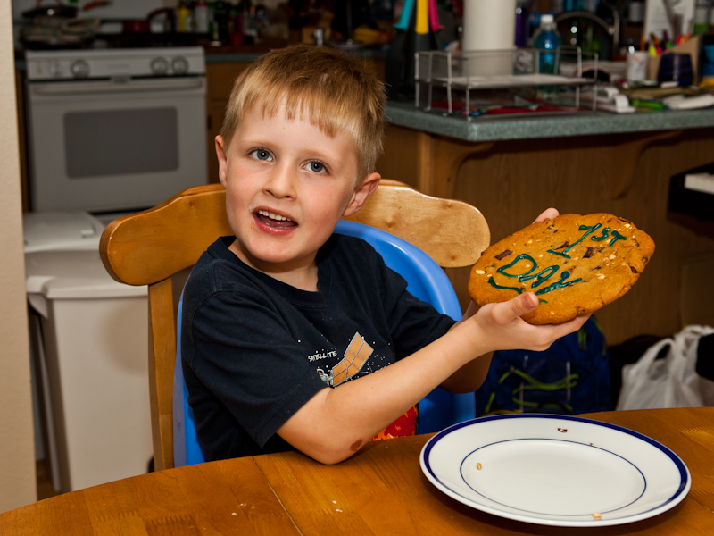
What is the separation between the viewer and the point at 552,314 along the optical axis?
0.73 metres

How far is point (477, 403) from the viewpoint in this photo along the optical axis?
2.00 m

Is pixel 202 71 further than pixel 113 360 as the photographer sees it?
Yes

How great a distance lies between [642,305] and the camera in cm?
261

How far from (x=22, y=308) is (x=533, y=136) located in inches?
45.6

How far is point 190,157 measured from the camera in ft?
12.5

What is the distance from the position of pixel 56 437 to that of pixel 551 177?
58.0 inches

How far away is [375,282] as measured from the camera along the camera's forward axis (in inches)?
42.7

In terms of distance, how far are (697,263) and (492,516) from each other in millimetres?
2255

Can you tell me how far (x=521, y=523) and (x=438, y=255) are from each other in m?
0.62

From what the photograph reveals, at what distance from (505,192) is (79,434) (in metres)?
1.25

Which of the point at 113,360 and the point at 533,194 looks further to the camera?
the point at 533,194

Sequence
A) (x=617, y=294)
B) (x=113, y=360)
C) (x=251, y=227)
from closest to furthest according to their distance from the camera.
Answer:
1. (x=617, y=294)
2. (x=251, y=227)
3. (x=113, y=360)

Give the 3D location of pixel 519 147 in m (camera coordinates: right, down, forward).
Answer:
(0.44, -0.33, 2.19)

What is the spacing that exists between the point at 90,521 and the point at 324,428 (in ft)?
0.71

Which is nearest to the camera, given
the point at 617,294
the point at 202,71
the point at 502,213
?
the point at 617,294

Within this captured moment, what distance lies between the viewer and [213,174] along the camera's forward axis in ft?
13.2

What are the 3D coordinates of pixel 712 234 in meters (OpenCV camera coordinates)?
(1.18, -0.11, 2.64)

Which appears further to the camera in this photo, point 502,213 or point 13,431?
point 502,213

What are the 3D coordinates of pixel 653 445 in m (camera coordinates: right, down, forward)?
(0.27, 0.16, 0.73)

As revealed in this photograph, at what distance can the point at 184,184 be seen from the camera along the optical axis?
151 inches

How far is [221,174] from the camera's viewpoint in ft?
3.25

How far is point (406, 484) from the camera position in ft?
2.30
